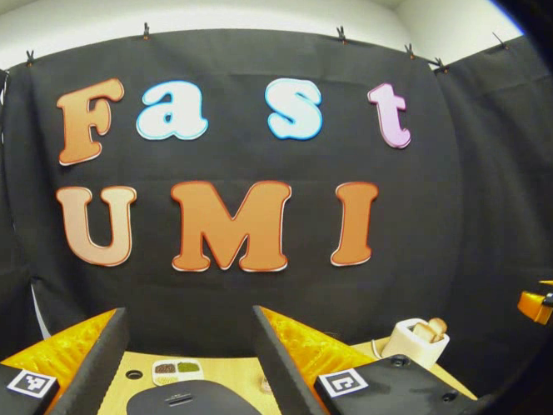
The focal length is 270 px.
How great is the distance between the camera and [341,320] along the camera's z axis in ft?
2.994

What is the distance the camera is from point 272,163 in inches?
32.47

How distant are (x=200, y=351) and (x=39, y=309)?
0.709m

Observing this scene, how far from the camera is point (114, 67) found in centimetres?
70.3

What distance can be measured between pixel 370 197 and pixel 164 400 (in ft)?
2.863

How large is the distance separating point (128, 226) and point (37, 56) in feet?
3.198

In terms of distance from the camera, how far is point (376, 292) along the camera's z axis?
92.8 cm

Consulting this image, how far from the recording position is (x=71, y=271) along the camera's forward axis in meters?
0.772

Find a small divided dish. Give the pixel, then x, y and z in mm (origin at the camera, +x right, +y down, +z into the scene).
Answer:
(176, 371), at (-271, 614, 672)

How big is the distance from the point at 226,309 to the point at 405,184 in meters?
0.813

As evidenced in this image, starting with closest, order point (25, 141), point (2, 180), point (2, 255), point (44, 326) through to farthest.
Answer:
point (2, 255) → point (2, 180) → point (25, 141) → point (44, 326)

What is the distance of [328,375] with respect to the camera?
8.1cm

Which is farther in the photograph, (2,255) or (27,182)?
(27,182)

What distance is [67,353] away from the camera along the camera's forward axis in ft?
0.230

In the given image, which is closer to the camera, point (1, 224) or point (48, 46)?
point (1, 224)

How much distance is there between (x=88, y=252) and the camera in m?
0.745

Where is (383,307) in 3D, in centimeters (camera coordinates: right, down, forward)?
(46.0, 43.2, 94.2)

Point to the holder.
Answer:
[415, 341]

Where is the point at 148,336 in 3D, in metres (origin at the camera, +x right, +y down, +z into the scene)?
(-0.432, 0.557, 0.800)
